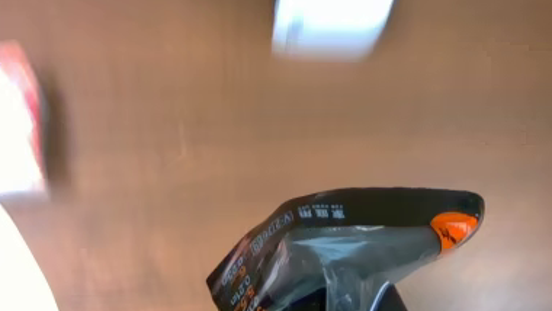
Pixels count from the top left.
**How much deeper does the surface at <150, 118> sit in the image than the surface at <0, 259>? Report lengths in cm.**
About 4.8 cm

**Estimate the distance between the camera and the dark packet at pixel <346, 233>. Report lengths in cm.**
About 8.6 cm

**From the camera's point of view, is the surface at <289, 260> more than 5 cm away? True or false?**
True

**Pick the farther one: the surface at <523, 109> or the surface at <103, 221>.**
The surface at <523, 109>

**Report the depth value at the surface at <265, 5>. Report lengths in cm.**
About 40.1 cm

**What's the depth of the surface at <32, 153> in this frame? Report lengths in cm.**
About 29.8 cm

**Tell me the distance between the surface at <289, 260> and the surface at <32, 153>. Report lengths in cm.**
About 25.3 cm

